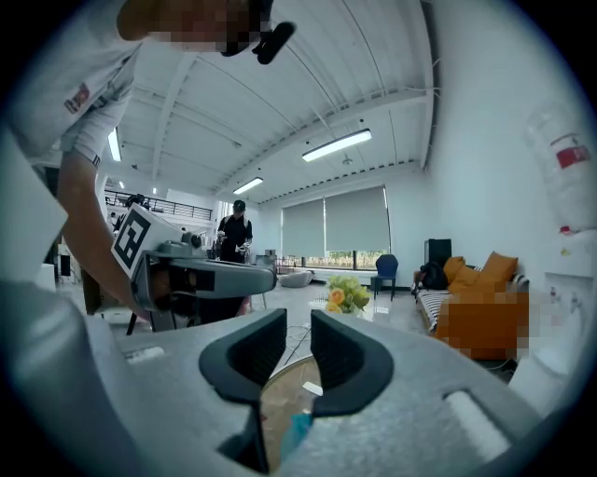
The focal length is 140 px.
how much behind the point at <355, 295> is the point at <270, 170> By about 300 cm.
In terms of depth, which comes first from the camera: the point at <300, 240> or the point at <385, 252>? Closer: the point at <385, 252>
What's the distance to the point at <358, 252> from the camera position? It's about 361 cm away.
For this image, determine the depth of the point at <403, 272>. Looks like 277 cm.
